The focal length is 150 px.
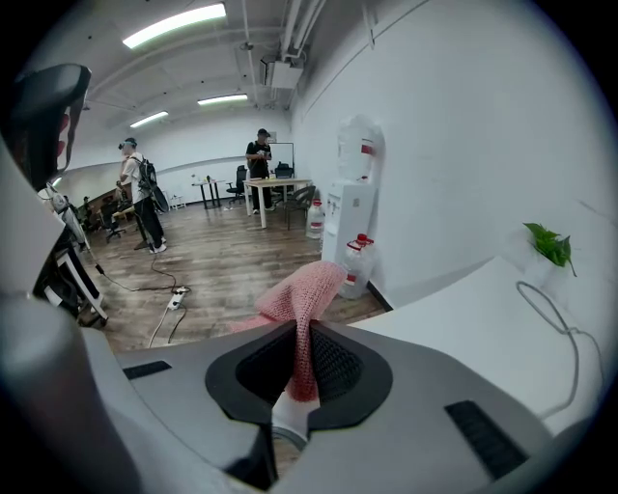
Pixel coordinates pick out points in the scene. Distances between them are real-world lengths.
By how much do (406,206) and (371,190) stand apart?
0.31 meters

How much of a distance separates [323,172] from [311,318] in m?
2.25

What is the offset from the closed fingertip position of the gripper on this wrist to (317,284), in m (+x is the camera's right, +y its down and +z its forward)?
(0.016, -0.023, 0.015)

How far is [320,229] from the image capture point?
2054 millimetres

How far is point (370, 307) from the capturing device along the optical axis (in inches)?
42.49

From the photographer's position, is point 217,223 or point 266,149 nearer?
point 266,149

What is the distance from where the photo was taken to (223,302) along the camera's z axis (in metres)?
1.08

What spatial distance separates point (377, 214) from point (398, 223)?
22.6 centimetres

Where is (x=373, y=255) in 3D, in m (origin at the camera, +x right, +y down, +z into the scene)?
(0.492, 0.052, 1.031)

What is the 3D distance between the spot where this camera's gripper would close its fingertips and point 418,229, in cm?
90.7

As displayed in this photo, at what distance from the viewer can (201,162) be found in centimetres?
383.5

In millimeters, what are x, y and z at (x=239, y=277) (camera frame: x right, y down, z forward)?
(-661, 288, 1361)

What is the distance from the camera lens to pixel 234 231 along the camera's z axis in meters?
2.34

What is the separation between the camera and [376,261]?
1.14 meters

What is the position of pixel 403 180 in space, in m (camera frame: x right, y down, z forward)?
(0.600, -0.421, 0.771)

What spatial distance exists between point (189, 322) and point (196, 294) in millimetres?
304

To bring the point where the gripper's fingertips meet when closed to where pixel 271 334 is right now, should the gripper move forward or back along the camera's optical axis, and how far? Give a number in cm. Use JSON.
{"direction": "back", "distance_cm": 2.1}

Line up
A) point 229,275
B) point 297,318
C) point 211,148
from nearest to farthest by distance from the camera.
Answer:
point 297,318
point 229,275
point 211,148

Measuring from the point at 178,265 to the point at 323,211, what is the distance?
2052mm

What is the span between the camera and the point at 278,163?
400.4cm

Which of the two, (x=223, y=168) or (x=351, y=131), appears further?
(x=223, y=168)

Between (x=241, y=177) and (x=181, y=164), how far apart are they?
2390 mm

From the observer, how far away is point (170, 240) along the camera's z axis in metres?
2.00

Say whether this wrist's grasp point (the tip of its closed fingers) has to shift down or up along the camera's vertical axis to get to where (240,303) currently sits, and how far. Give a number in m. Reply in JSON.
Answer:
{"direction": "down", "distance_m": 0.394}

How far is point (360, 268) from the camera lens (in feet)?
3.35

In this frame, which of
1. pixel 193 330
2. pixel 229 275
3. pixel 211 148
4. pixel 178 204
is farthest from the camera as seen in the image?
pixel 178 204
